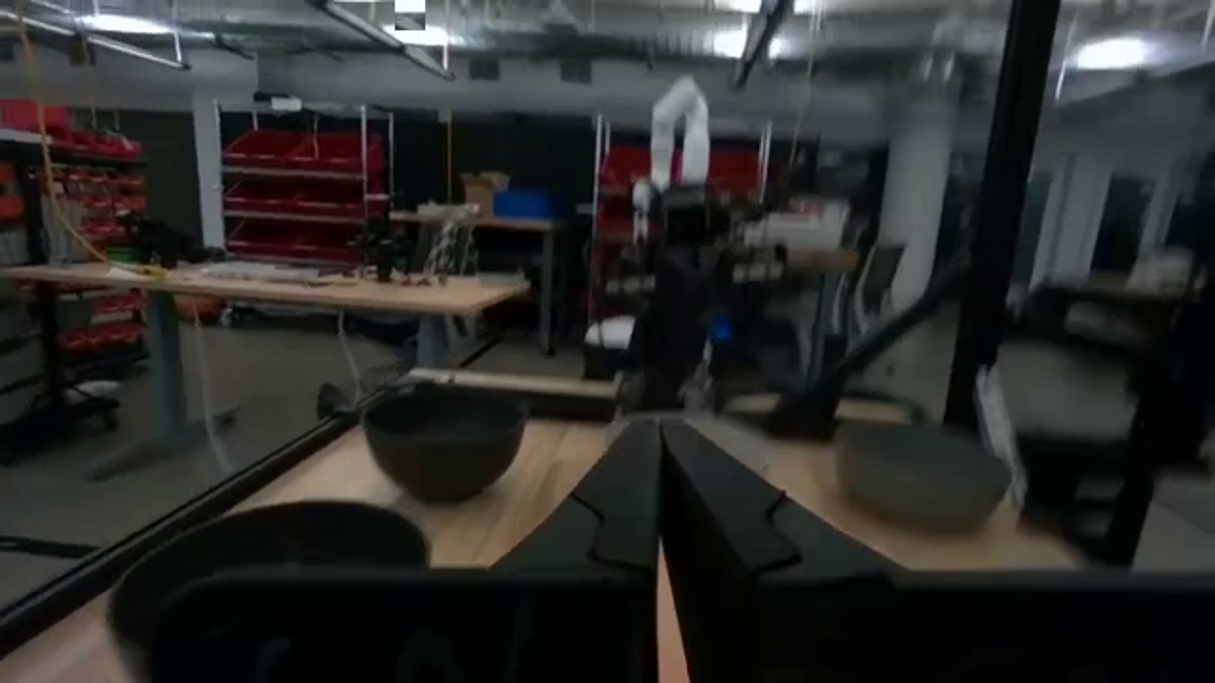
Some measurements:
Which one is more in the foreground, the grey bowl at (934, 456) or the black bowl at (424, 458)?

The black bowl

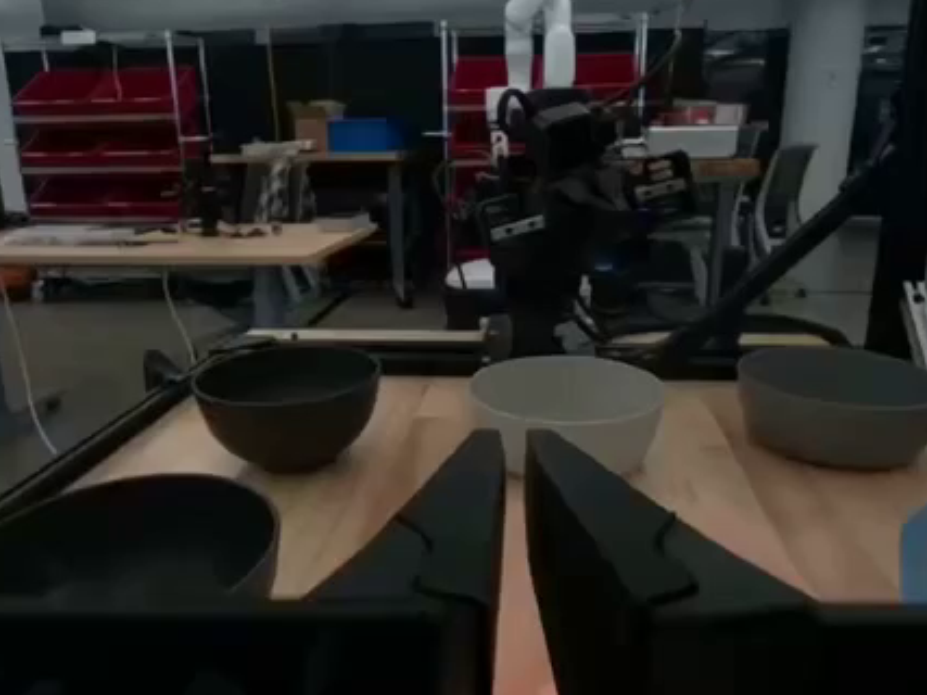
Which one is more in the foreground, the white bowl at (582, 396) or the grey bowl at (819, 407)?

The grey bowl

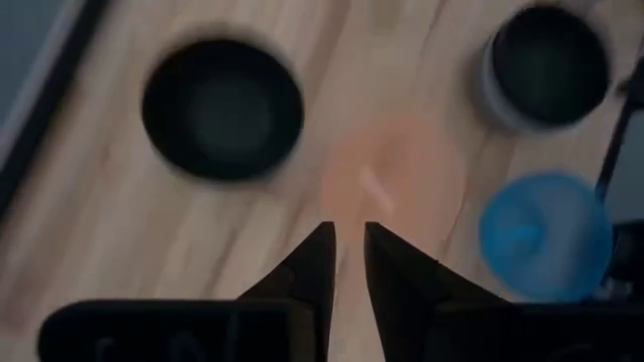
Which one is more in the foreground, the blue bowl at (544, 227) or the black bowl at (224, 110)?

The black bowl

